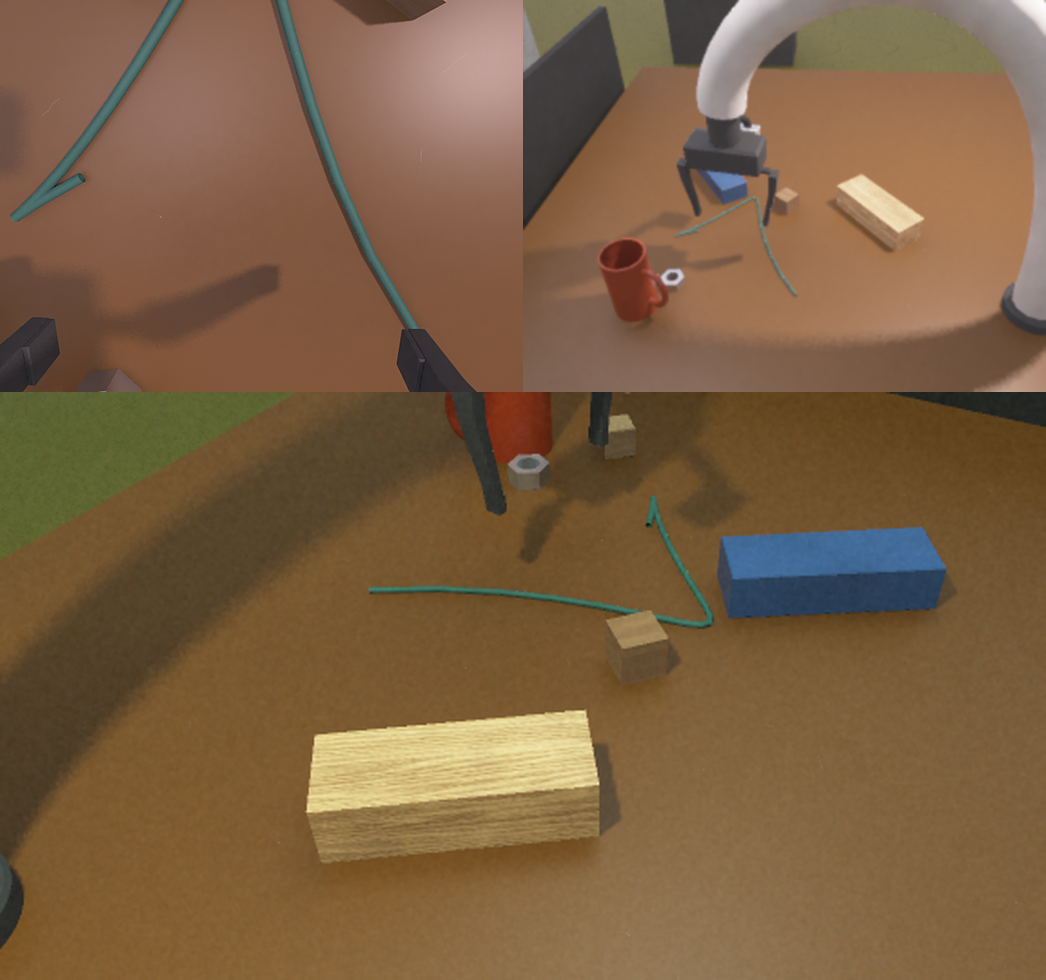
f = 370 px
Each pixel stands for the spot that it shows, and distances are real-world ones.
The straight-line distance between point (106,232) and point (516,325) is 0.217 metres.
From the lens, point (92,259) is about 0.194 metres away.
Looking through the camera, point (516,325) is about 0.195 metres away.
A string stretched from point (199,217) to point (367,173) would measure 0.084 metres.
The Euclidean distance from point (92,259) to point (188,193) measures 0.063 metres.
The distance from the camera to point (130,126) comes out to 0.175 metres.
